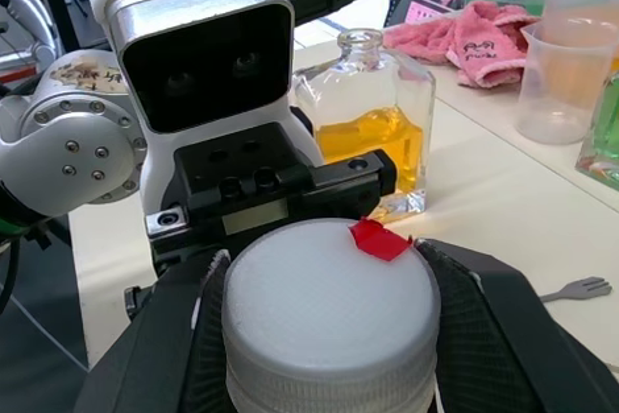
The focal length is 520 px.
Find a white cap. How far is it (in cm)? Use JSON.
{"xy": [331, 326], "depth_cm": 8.0}
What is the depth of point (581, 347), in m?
0.066
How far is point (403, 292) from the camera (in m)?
0.084
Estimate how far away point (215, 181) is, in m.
0.136
